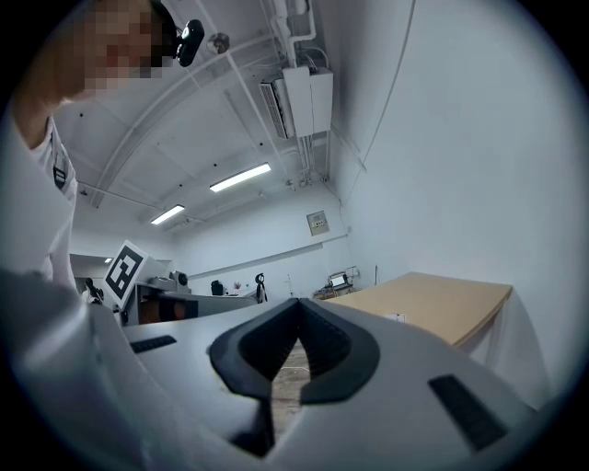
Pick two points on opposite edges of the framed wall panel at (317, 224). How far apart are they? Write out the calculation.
True size ≈ 56.0 cm
Edge pixels: (315, 212), (320, 233)
Size in the image = √((320 - 315)² + (233 - 212)²) = 22 px
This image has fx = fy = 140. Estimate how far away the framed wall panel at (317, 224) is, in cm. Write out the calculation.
Depth = focal length × true size / size in the image = 140 × 56.0 / 22 = 356.4 cm
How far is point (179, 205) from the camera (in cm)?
246.5
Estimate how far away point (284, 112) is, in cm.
141.6
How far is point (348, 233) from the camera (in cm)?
325.9
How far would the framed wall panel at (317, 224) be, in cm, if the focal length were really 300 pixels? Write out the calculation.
Depth = focal length × true size / size in the image = 300 × 56.0 / 22 = 763.6 cm
